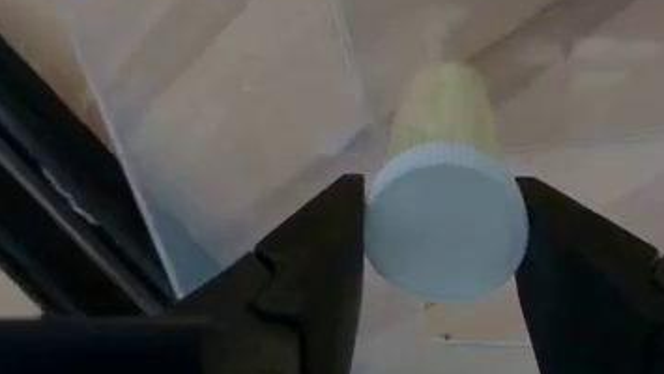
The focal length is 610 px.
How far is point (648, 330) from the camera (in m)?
0.060
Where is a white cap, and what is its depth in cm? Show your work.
Pixel: (446, 219)
Edge pixels: (446, 143), (446, 300)
Apparent size = 300 - 143 = 157 px
Real size ≈ 2.6 cm
Distance = focal length · real size / apparent size = 610 · 2.6 / 157 = 10.1 cm
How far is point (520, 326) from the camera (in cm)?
20.1
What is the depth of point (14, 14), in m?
0.222
